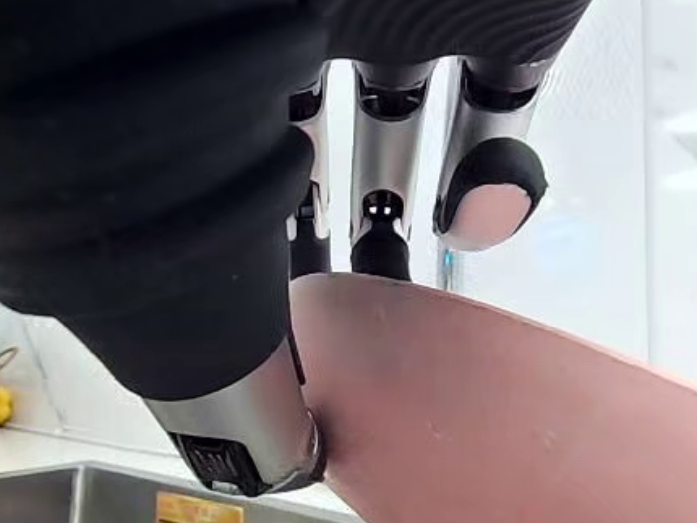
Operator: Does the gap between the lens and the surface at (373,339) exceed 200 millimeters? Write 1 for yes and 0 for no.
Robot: 0
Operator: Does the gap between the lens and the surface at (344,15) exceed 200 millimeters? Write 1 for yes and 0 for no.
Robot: 0
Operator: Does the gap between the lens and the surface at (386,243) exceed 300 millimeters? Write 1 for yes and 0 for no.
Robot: 0
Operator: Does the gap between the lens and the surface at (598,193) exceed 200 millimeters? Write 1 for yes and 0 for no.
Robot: 1
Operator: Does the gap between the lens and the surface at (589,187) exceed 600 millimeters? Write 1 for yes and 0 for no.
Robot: 0
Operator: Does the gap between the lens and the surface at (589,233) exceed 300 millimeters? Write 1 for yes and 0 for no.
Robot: 1
